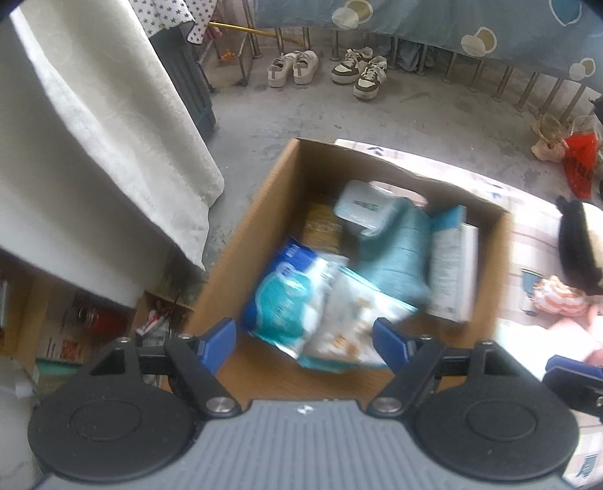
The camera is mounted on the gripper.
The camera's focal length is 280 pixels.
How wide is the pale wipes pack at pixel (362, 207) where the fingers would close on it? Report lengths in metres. It measures about 0.069 metres.
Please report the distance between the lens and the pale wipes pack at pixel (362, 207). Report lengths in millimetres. The depth is 345 millimetres.
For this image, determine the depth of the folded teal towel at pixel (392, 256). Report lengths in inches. Estimated at 11.9 inches.
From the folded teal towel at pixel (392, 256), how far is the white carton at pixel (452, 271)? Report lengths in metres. Approximately 0.075 metres.
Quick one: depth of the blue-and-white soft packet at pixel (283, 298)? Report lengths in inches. 12.4 inches from the camera.
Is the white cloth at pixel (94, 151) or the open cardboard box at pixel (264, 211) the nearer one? The closer one is the open cardboard box.
